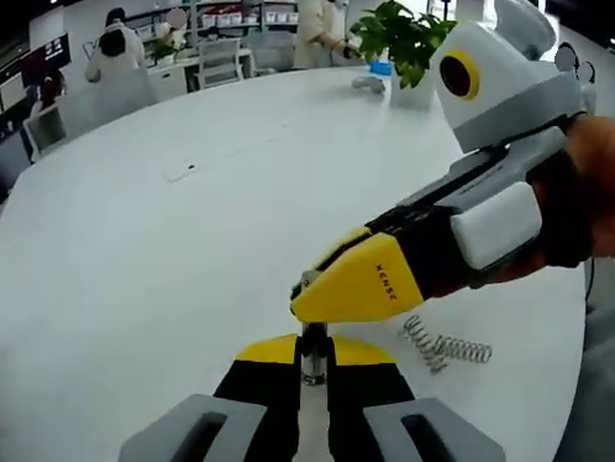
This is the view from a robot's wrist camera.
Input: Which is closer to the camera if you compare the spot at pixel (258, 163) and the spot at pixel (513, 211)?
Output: Of the spot at pixel (258, 163) and the spot at pixel (513, 211), the one in front from the camera's view is the spot at pixel (513, 211).
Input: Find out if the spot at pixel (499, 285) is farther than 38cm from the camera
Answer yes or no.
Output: No
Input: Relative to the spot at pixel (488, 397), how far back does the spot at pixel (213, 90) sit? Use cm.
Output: The distance from the camera to the spot at pixel (213, 90) minus the distance to the spot at pixel (488, 397) comes out to 68.1cm.
